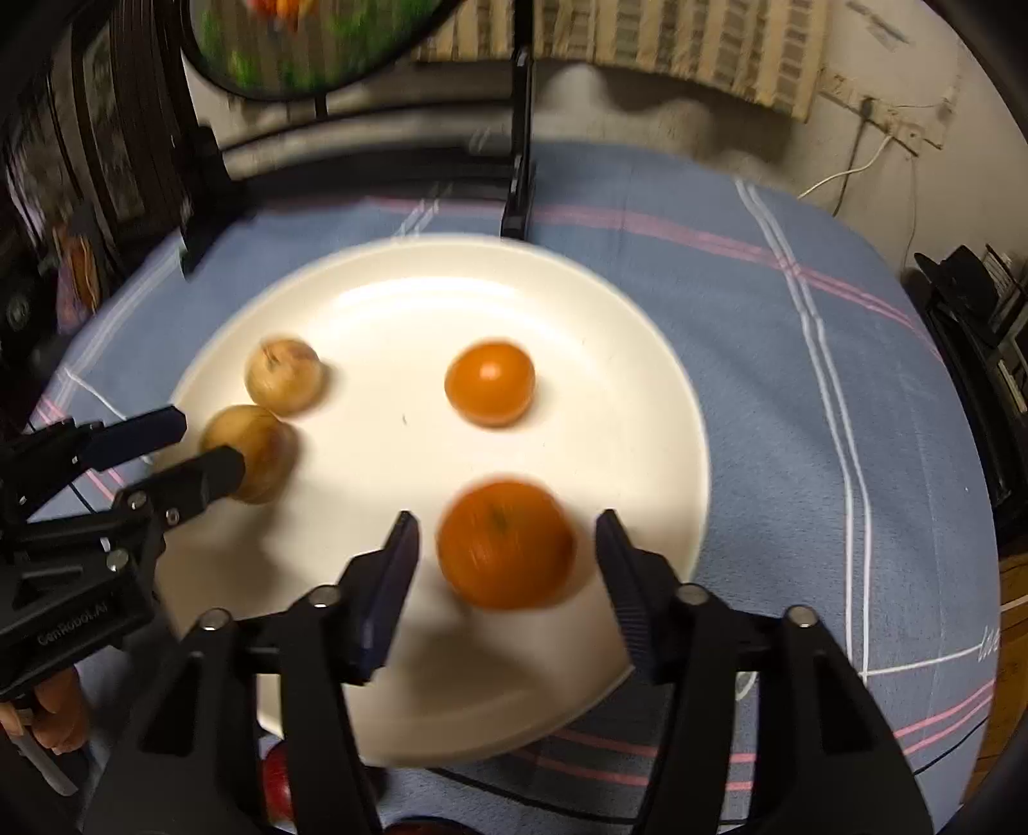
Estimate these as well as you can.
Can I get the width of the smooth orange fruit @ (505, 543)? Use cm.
Roughly 4.2 cm.
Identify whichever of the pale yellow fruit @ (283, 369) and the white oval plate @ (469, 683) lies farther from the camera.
The pale yellow fruit.
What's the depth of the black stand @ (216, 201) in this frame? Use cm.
Roughly 29.2 cm.
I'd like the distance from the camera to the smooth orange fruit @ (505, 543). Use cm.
Roughly 11.1 cm.
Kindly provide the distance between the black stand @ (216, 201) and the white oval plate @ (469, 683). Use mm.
Roughly 484 mm.
